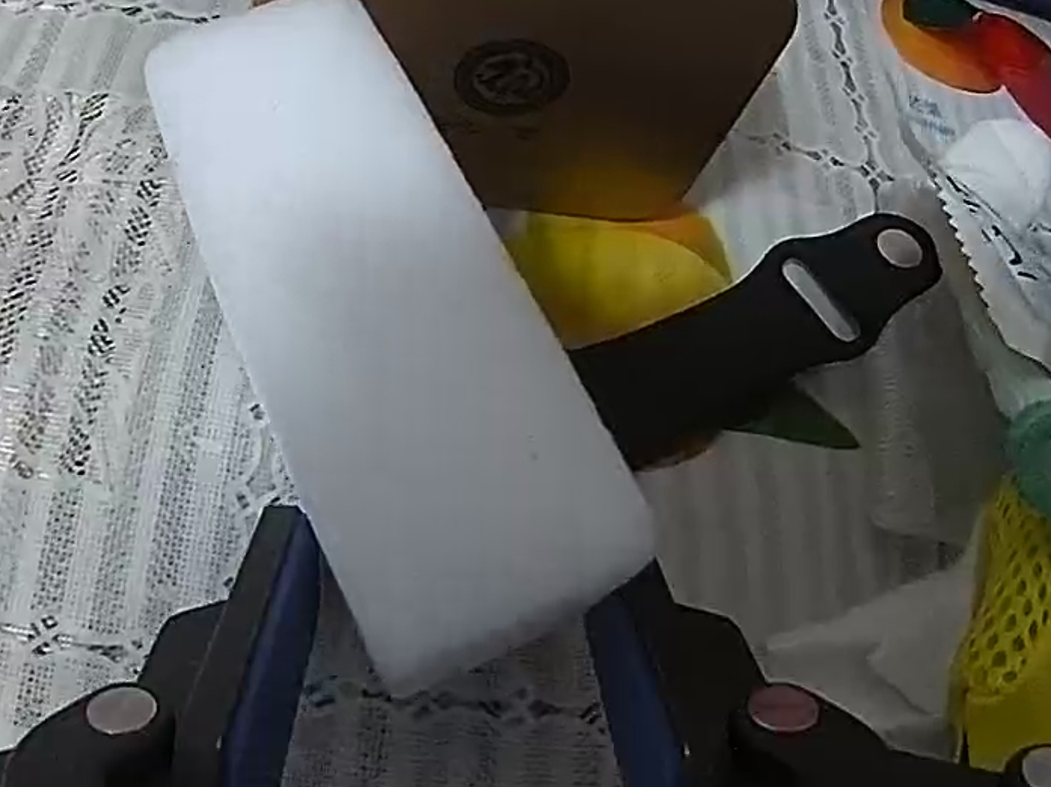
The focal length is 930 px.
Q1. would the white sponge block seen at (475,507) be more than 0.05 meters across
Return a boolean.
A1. False

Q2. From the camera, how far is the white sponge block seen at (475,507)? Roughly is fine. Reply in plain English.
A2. 0.09 meters or so.

